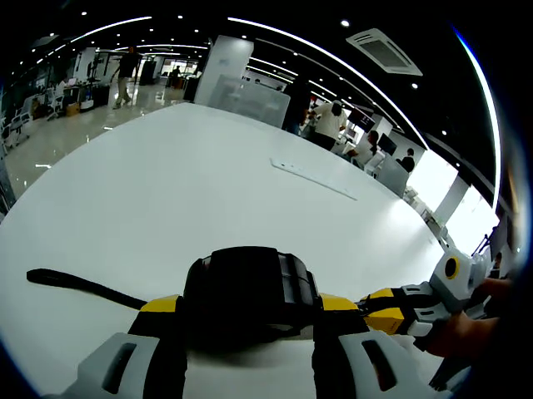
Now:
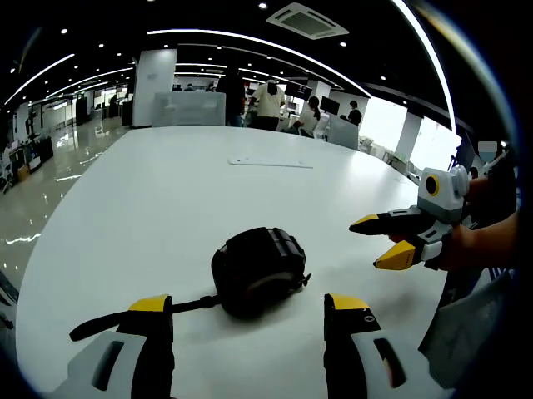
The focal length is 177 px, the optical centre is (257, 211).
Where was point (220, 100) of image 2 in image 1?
[283, 104]
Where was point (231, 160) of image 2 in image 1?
[275, 162]
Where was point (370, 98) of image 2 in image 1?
[426, 150]
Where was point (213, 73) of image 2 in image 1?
[284, 77]
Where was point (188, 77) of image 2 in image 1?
[259, 74]
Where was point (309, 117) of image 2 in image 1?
[364, 150]
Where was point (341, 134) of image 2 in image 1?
[390, 176]
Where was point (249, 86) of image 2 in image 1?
[315, 101]
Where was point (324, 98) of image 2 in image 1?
[384, 136]
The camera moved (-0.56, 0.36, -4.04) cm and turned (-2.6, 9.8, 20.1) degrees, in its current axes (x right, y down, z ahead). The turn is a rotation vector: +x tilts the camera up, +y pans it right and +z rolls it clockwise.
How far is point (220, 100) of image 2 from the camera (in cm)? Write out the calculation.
In image 1: (283, 104)
Lens distortion: too large to triangulate
Depth by eye ≈ 93.2 cm
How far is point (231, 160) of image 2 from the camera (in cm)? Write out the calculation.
In image 1: (275, 162)
Lens distortion: small
Corrected for the turn = (275, 162) rotated by (2.6, -9.8, -20.1) degrees = (226, 155)
Disparity in x = 226 − 231 = -5 px, too small to triangulate
Depth by eye ≈ 49.8 cm
